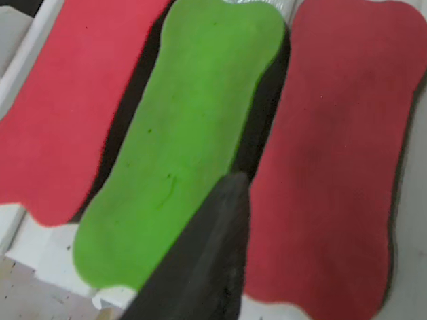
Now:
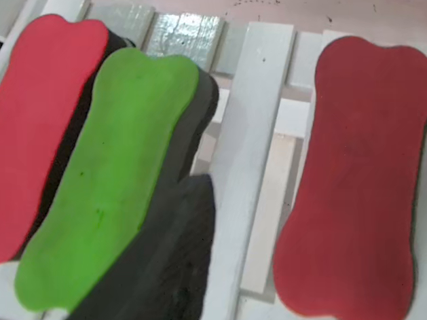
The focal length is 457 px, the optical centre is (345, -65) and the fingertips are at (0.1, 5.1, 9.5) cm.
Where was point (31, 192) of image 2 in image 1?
[91, 146]
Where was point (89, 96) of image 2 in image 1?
[156, 42]
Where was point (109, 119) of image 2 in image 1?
[181, 70]
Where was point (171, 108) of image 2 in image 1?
[254, 63]
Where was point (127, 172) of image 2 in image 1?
[202, 133]
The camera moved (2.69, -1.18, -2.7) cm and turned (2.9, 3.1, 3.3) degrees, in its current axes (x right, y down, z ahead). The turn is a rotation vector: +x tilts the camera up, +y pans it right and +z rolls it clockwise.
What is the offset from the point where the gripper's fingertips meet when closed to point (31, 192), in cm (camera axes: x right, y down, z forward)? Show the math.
Same point in image 1: (91, 146)
Lens distortion: small
Without the rotation = (91, 146) rotated by (-2.9, -3.1, -3.3) degrees = (64, 198)
Disparity in x = 64 - 31 = 33 px
Pixels from centre = 64 - 345 = -281 px
Depth = (focal length · move right - pixels from centre · move ahead) / disparity = (457 · 2.69 - (-281) · (-2.7)) / 33 = (1229.33 - 758.7) / 33 = 470.63 / 33 = 14.3 cm
Right of the camera ≈ -9.9 cm
Down from the camera ≈ 7.5 cm
From the fingertips = (right, down, depth) - fingertips = (-9.9, 7.5, 14.3) - (0.1, 5.1, 9.5) = (-10.0, 2.4, 4.8) cm
Between the fingers? no
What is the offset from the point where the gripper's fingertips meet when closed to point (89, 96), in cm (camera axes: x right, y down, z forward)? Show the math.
Same point in image 1: (156, 42)
Lens distortion: small
Without the rotation = (156, 42) rotated by (-2.9, -3.1, -3.3) degrees = (131, 82)
Disparity in x = 131 - 89 = 42 px
Pixels from centre = 131 - 345 = -214 px
Depth = (focal length · move right - pixels from centre · move ahead) / disparity = (457 · 2.69 - (-214) · (-2.7)) / 42 = (1229.33 - 577.8) / 42 = 651.53 / 42 = 15.5 cm
Right of the camera ≈ -8.7 cm
Down from the camera ≈ 5.1 cm
From the fingertips = (right, down, depth) - fingertips = (-8.7, 5.1, 15.5) - (0.1, 5.1, 9.5) = (-8.8, 0.0, 6.0) cm
Between the fingers? no
